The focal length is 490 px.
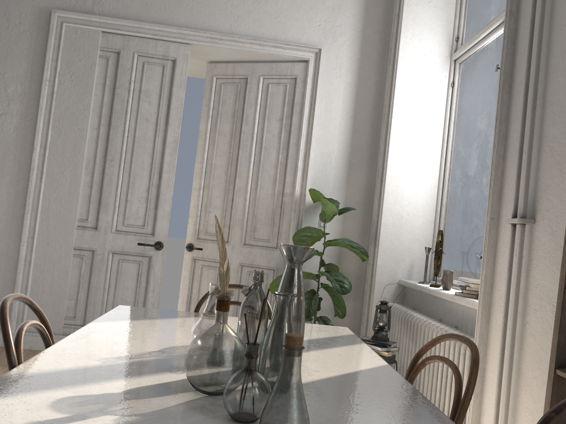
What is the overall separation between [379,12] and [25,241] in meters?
3.76

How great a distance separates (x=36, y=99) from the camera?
14.0 ft

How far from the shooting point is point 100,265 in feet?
14.0

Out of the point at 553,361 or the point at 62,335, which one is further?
the point at 62,335

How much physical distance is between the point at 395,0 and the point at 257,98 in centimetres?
149

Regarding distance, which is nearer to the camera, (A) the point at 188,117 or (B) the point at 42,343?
(B) the point at 42,343

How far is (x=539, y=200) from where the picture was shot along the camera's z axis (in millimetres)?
1934

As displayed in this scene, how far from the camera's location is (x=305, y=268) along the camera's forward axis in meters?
4.41

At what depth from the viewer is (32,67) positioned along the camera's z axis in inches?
168

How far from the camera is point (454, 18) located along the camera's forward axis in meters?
4.22

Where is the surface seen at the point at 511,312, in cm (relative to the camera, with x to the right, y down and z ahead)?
(95, 40, 204)

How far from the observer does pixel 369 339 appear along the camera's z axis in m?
3.13

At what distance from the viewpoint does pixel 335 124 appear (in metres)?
4.47

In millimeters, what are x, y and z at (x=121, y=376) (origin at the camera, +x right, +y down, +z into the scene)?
(-419, 415, 1269)

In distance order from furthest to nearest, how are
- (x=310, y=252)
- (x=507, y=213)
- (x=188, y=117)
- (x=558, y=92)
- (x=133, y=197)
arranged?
(x=188, y=117) > (x=133, y=197) > (x=507, y=213) > (x=558, y=92) > (x=310, y=252)

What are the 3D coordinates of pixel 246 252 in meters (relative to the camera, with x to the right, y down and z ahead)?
(-0.33, 0.33, 4.53)

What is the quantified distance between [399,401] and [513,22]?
184 centimetres

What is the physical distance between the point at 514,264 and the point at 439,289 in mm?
1438

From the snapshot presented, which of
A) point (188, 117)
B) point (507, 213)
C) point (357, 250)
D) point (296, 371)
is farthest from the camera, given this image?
point (188, 117)

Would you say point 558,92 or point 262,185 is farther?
point 262,185

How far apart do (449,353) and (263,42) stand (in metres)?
3.07

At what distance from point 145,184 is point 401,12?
2673mm

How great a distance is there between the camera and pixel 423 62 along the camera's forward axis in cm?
418
